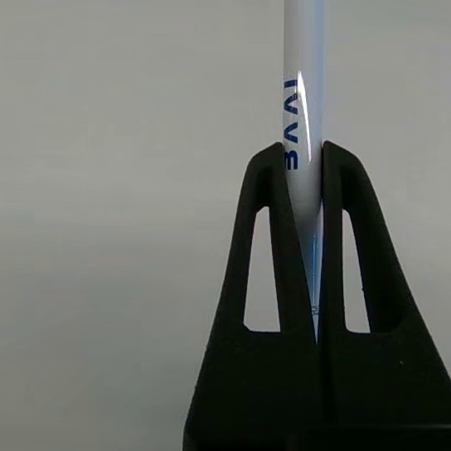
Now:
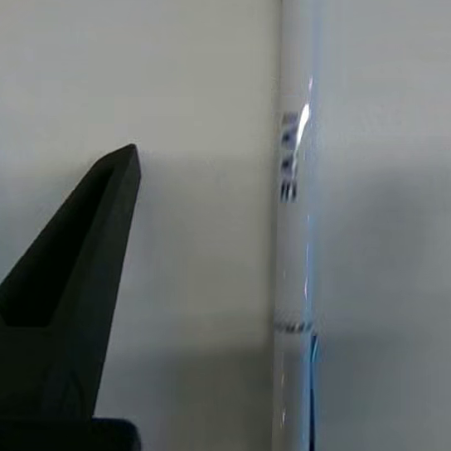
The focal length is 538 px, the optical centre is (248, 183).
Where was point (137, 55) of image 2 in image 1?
out of view
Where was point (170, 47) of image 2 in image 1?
out of view
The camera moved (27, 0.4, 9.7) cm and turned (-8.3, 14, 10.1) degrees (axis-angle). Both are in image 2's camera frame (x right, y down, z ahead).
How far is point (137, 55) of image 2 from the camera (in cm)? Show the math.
In image 1: out of view, so can't triangulate
Depth ≈ 15.5 cm
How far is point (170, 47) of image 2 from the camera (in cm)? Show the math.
In image 1: out of view, so can't triangulate
Depth ≈ 15.6 cm
